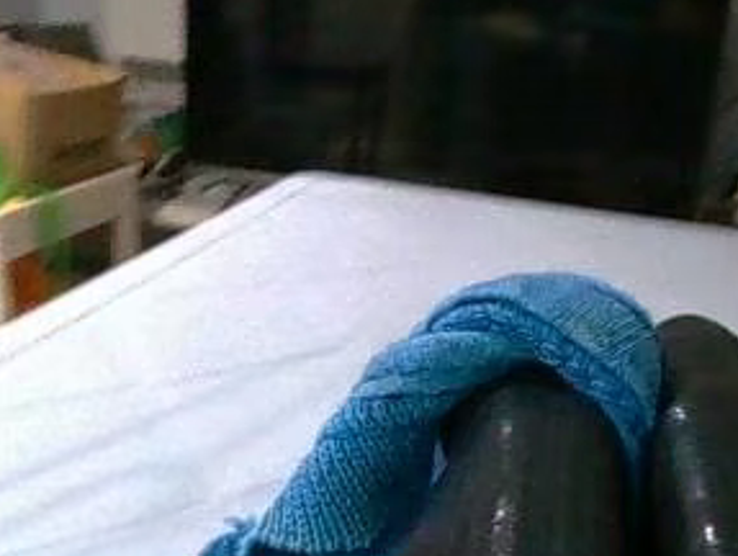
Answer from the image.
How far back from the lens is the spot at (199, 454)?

422 mm

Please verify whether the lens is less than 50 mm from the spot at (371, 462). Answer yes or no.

no

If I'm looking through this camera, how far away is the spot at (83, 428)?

440 mm

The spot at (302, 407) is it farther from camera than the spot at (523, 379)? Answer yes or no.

yes

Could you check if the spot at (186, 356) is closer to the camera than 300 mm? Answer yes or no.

no

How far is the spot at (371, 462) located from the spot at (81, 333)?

477 mm

